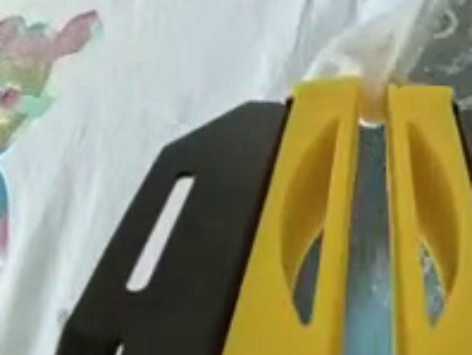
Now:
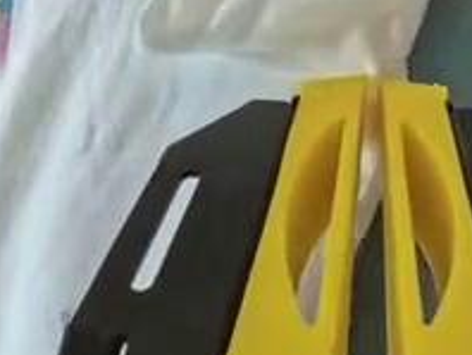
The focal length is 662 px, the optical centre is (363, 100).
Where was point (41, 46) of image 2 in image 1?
[34, 231]
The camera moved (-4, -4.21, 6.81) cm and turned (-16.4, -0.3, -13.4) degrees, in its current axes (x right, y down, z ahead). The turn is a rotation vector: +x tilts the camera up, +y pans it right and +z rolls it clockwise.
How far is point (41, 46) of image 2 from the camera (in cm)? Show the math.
Same point in image 1: (34, 231)
Lens distortion: too large to triangulate
Depth ≈ 25.4 cm
